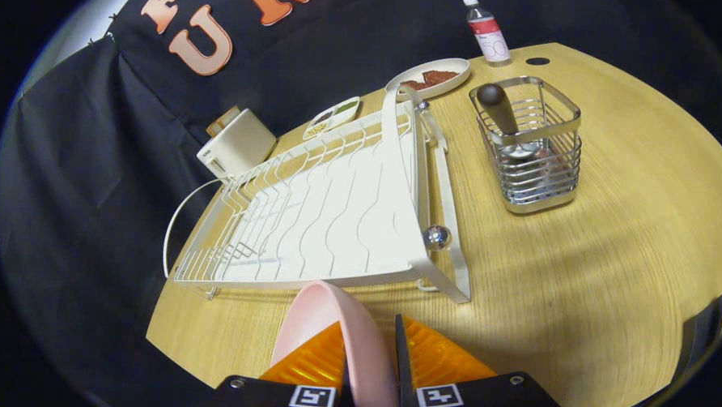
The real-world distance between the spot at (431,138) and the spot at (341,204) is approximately 0.155 m.
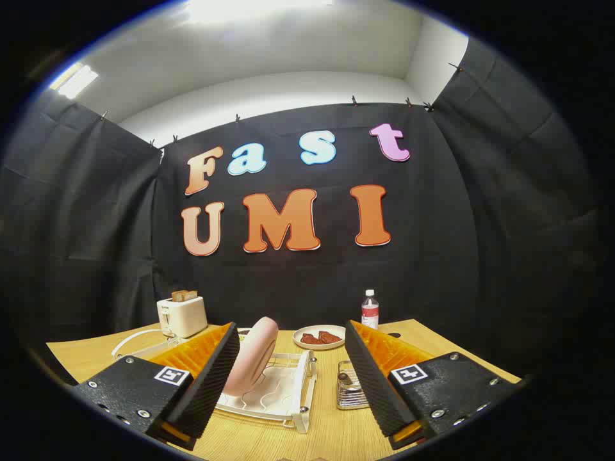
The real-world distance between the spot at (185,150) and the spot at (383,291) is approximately 1.478 m.
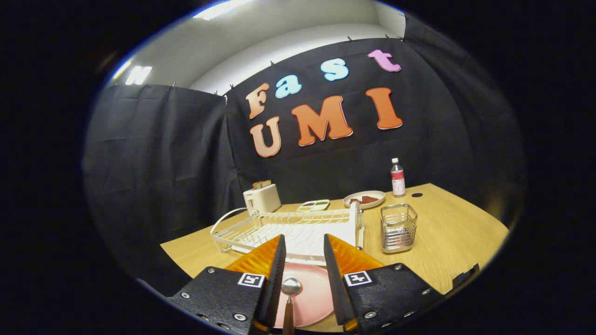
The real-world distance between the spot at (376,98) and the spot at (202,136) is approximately 1.329 m.
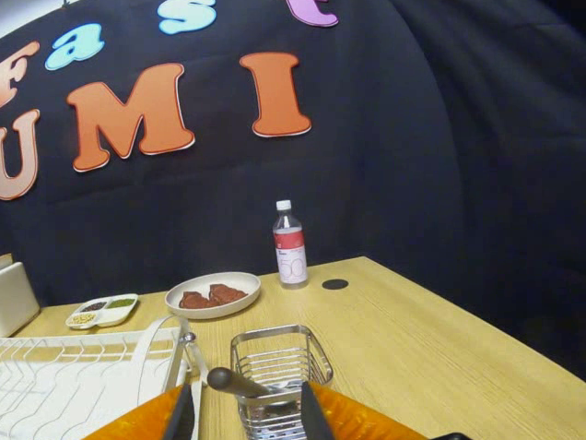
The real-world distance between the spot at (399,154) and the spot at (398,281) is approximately 0.448 m.
